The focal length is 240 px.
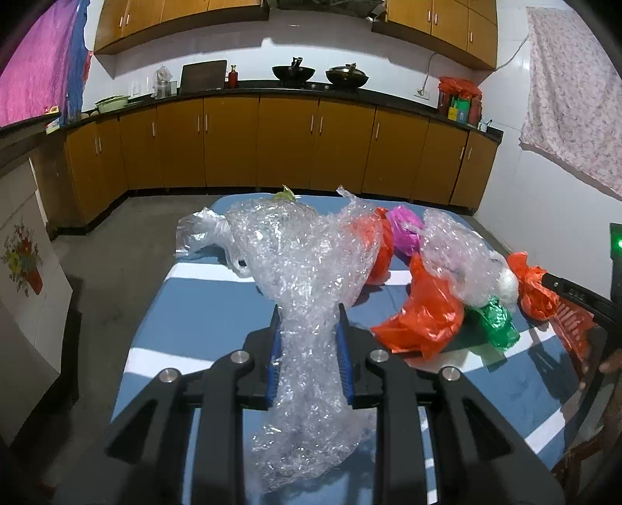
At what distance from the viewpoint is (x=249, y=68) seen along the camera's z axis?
1.475 metres

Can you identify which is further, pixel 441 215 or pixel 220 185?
pixel 220 185

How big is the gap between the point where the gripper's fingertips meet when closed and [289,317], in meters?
0.018

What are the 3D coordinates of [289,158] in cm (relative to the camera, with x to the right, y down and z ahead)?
(-13.7, -63.9, 149.5)

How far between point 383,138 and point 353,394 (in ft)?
5.461

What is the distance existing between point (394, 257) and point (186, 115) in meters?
1.595

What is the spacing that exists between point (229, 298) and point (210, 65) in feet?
6.909

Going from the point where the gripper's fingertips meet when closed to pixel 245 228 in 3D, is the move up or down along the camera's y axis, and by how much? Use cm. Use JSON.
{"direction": "up", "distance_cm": 5.0}

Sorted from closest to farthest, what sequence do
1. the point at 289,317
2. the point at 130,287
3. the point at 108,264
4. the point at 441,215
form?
the point at 289,317
the point at 441,215
the point at 130,287
the point at 108,264

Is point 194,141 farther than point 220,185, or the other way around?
point 220,185

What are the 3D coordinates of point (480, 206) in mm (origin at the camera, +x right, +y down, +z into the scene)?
(1526, -428, 1722)

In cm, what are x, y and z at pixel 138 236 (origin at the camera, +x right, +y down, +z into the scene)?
(-102.2, -10.8, 115.1)

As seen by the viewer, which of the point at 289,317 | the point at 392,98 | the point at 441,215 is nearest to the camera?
the point at 289,317

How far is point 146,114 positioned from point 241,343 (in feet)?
5.911

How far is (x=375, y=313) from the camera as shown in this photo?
242 mm

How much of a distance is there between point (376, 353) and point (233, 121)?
1.604 metres

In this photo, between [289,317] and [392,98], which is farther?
[392,98]

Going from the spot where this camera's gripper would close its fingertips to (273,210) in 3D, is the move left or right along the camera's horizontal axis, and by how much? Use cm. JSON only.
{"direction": "left", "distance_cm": 2.3}

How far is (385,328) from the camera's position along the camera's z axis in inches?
7.75

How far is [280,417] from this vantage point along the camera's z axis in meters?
0.089

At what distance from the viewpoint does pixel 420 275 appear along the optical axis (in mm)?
202

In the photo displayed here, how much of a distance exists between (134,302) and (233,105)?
4.127ft

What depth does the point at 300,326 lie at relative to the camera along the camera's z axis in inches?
4.49

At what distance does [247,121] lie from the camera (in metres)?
1.318

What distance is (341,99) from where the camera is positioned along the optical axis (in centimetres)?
127.2

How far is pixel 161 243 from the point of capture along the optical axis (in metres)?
1.120

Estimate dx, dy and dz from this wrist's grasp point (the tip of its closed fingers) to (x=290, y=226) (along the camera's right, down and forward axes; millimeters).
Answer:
(-11, -52, 12)
